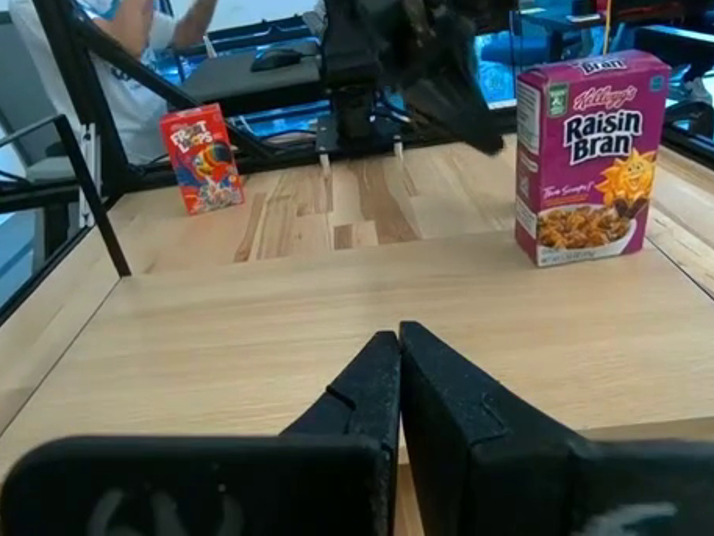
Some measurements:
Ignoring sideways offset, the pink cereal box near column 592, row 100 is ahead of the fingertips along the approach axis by 20.5 cm.
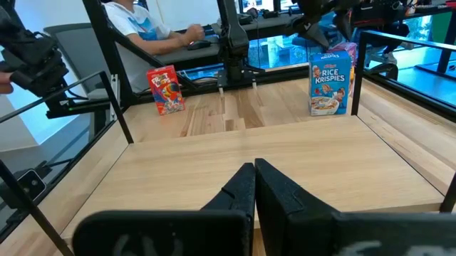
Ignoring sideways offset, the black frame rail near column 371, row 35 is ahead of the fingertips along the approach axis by 24.9 cm.
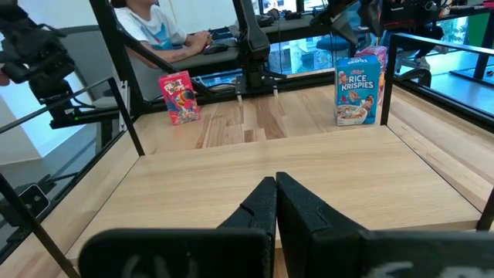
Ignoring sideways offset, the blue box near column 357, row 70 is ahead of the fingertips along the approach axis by 37.0 cm.
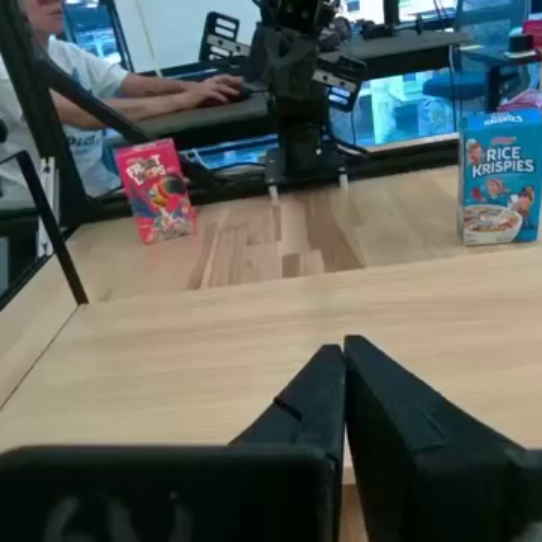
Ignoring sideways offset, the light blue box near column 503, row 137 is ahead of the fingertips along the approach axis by 37.0 cm.
